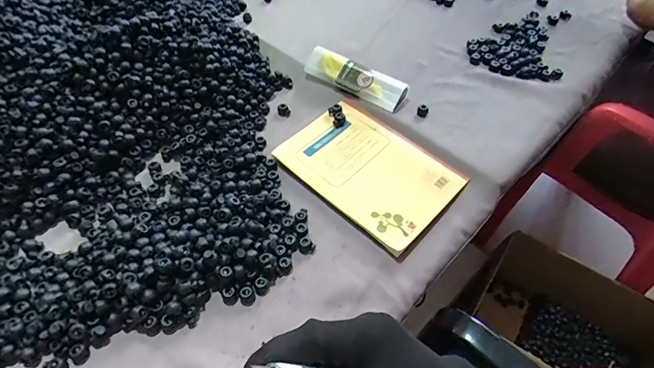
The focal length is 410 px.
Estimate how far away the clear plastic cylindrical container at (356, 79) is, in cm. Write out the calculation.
Edge pixels: (309, 56), (403, 100)
Physical span ≈ 14.8 cm
Span in pixels = √((403 − 309)² + (100 − 56)²) = 104 px
Distance from the camera = focal length × physical span ÷ span in pixels = 410 × 14.8 ÷ 104 = 58.3 cm
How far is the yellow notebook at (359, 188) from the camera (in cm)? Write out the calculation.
Edge pixels: (311, 122), (433, 221)
Physical span ≈ 19.5 cm
Span in pixels = √((433 − 311)² + (221 − 122)²) = 157 px
Distance from the camera = focal length × physical span ÷ span in pixels = 410 × 19.5 ÷ 157 = 50.9 cm
